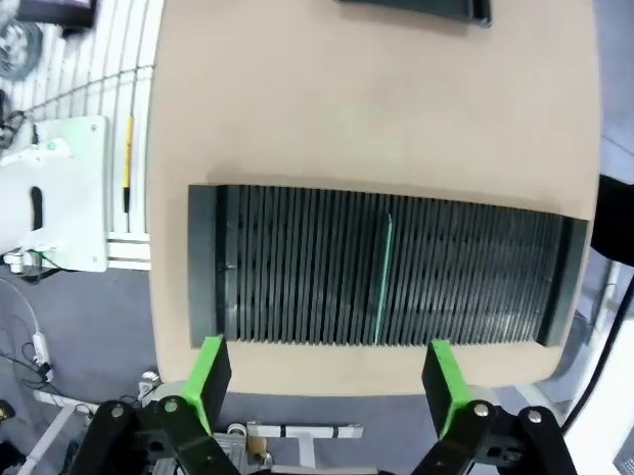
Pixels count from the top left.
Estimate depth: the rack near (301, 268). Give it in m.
0.390 m or so.
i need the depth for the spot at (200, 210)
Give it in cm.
Approximately 34.9 cm.
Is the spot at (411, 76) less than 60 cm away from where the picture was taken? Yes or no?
yes
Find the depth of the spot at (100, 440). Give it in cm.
7.6 cm, roughly.
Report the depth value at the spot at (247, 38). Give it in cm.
I'd estimate 35.9 cm.
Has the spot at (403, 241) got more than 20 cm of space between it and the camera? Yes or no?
yes
